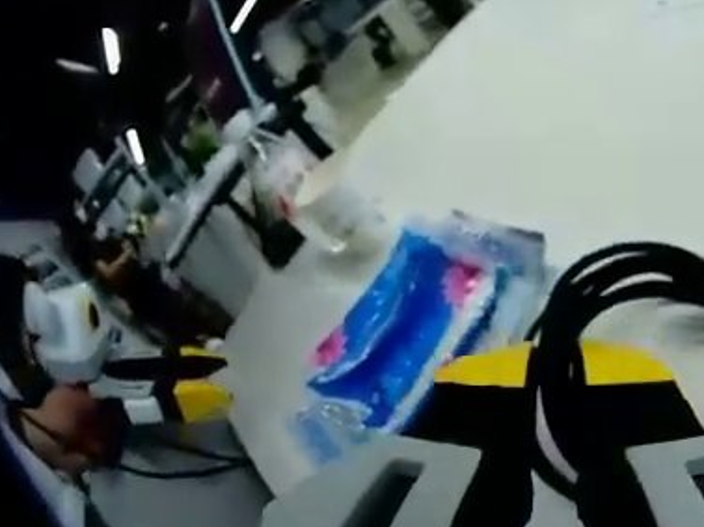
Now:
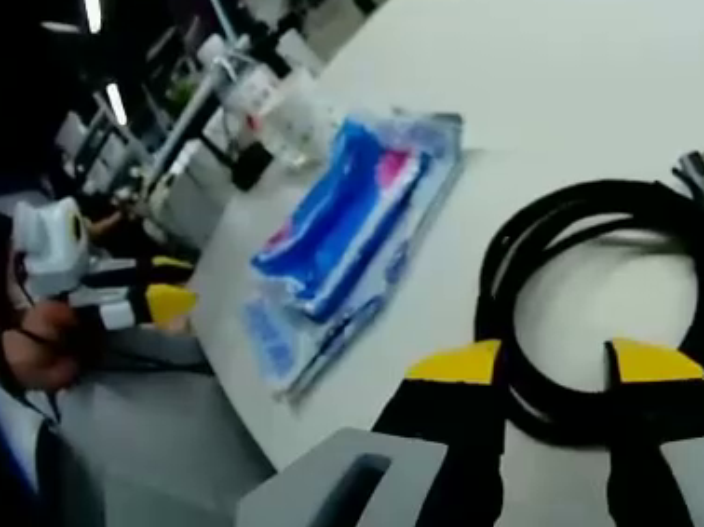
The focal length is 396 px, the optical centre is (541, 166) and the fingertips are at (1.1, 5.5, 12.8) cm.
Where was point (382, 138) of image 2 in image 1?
[449, 250]
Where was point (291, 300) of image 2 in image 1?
[359, 428]
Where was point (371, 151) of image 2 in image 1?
[438, 264]
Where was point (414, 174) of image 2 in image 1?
[490, 293]
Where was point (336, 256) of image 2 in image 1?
[408, 380]
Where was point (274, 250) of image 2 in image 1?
[332, 369]
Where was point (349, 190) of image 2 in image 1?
[415, 306]
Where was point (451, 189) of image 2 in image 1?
[535, 312]
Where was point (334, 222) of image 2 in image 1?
[400, 340]
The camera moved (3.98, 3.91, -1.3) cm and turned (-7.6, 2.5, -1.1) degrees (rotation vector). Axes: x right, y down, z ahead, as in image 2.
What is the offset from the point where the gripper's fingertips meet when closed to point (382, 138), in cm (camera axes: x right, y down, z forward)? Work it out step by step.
In image 1: (449, 250)
Lens distortion: too large to triangulate
Depth by eye ~ 27.9 cm
Right of the camera ~ -11.9 cm
Down from the camera ~ -2.1 cm
Offset = (right, down, depth) - fingertips = (-11.9, -2.1, 27.9) - (1.1, 5.5, 12.8) = (-13.0, -7.6, 15.1) cm
Would closing now pinch that exact spot? no
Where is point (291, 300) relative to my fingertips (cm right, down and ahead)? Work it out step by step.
In image 1: (359, 428)
Lens distortion: too large to triangulate
Depth by eye ~ 19.5 cm
Right of the camera ~ -15.2 cm
Down from the camera ~ 8.1 cm
Offset = (right, down, depth) - fingertips = (-15.2, 8.1, 19.5) - (1.1, 5.5, 12.8) = (-16.3, 2.6, 6.7) cm
Would closing now pinch that exact spot? no
